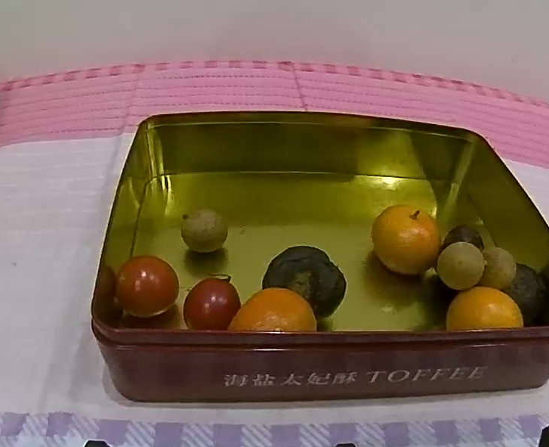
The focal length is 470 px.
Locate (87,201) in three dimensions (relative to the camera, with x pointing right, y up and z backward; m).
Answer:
(-0.125, 0.019, -0.298)

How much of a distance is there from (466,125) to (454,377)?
0.309 m

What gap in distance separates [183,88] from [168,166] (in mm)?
158

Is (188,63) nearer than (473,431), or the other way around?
(473,431)

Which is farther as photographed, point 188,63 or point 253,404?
point 188,63

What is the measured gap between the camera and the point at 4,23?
42.8cm

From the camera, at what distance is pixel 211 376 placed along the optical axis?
0.586 feet

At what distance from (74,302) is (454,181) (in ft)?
0.904

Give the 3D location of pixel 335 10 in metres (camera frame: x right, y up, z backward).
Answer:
(0.070, 0.233, -0.463)

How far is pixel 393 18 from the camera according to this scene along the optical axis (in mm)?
468

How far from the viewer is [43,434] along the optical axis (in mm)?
170

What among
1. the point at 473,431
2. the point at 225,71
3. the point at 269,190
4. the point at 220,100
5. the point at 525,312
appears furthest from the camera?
the point at 225,71

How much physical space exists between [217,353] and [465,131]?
241mm

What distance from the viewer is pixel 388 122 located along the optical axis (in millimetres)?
307

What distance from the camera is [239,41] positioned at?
0.477 metres

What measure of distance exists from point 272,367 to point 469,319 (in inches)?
4.04

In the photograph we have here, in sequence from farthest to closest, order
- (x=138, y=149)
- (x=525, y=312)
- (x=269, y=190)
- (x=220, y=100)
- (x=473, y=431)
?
1. (x=220, y=100)
2. (x=269, y=190)
3. (x=138, y=149)
4. (x=525, y=312)
5. (x=473, y=431)

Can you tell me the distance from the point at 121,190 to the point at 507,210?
23.2 centimetres

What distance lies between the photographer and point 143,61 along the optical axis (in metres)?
0.480

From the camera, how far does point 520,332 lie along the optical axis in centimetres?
17.6

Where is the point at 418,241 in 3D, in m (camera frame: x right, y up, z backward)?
(0.079, -0.007, -0.245)

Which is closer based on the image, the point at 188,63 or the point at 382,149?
the point at 382,149

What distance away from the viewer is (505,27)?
46.6 centimetres
